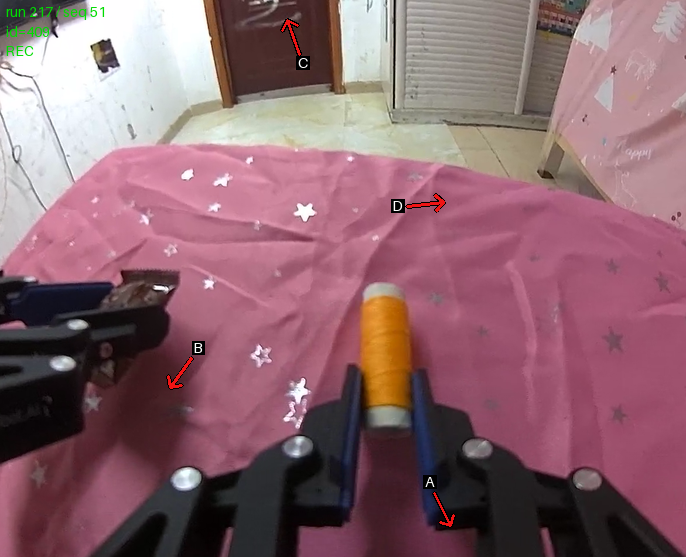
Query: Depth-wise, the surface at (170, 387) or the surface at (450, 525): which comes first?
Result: The surface at (450, 525).
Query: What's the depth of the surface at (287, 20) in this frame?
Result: 1.985 metres.
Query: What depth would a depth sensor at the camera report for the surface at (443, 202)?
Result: 0.201 metres.
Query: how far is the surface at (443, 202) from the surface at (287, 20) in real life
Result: 2.520 metres.
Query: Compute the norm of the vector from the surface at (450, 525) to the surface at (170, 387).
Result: 0.124 metres.
